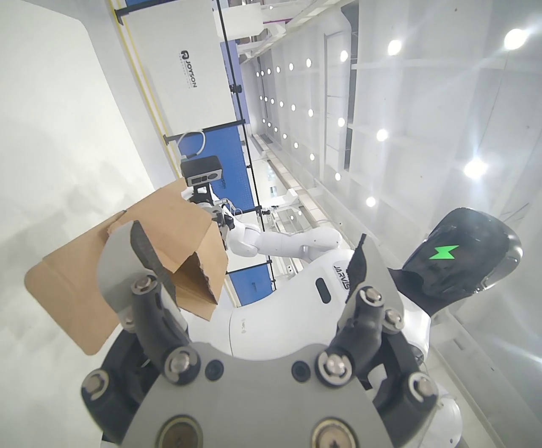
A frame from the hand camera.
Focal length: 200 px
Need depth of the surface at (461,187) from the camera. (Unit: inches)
roughly 126.9 in
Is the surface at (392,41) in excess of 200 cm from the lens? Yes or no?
yes
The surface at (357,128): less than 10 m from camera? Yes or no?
yes
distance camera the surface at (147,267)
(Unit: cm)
roughly 8.7 cm
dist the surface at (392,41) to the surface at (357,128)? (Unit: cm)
roughly 173.6 cm
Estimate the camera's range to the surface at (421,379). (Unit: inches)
roughly 2.3 in
